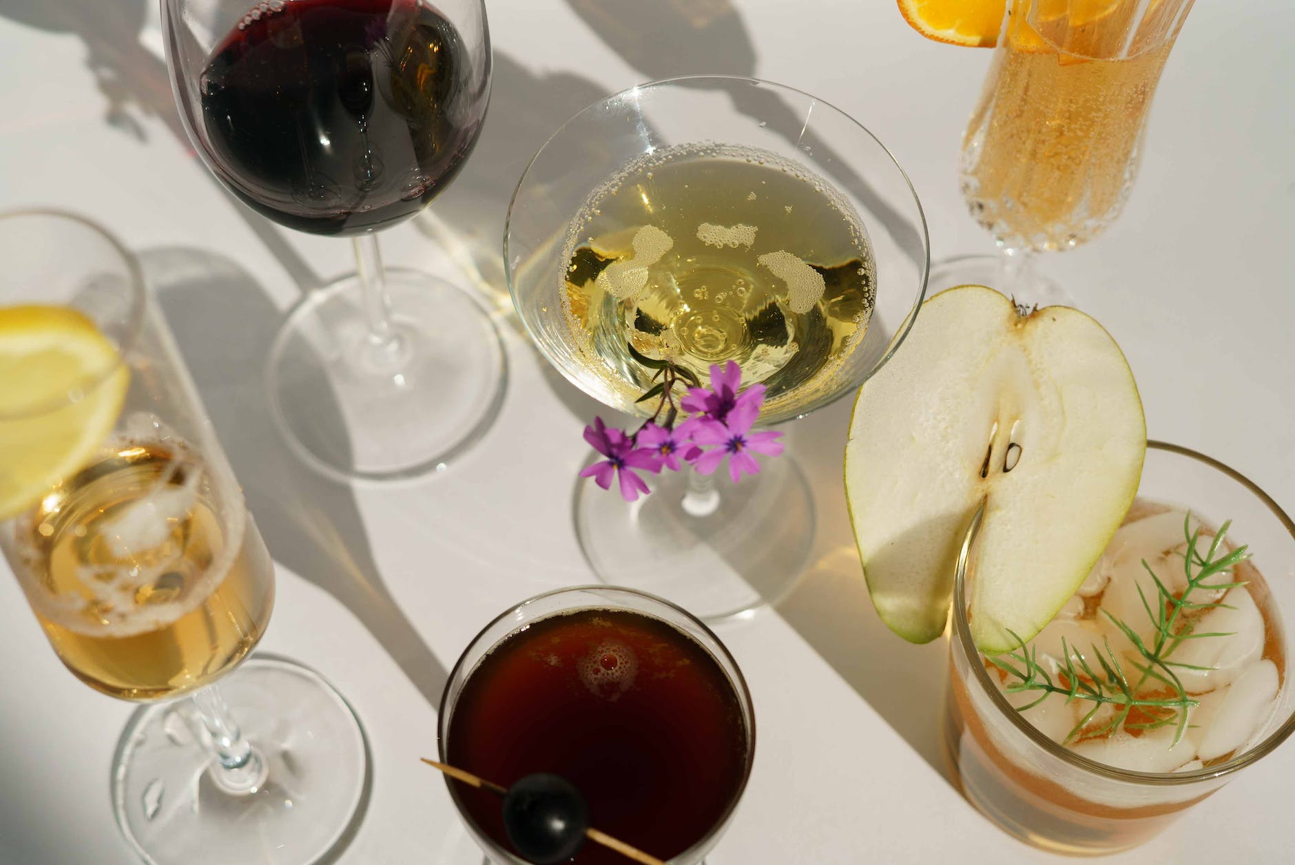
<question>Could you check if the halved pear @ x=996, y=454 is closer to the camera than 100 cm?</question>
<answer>yes</answer>
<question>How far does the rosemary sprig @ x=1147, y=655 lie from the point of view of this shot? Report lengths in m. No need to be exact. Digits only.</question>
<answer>0.45</answer>
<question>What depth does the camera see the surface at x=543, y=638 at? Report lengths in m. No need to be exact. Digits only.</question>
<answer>0.45</answer>
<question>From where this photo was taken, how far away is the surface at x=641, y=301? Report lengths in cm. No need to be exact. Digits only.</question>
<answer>50</answer>
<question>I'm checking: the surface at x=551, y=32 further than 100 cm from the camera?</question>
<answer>no</answer>
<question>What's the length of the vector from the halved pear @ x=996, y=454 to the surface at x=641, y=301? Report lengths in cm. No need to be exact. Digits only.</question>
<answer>10</answer>
